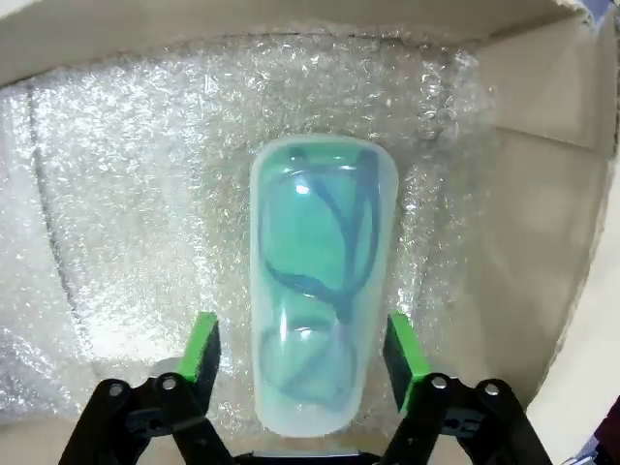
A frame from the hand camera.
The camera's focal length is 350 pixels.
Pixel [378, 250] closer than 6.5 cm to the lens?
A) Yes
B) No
B)
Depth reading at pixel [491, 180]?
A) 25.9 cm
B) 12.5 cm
B)
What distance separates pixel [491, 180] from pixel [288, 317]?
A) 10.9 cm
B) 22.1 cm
A)
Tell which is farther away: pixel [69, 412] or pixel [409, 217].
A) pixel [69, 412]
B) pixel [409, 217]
A)
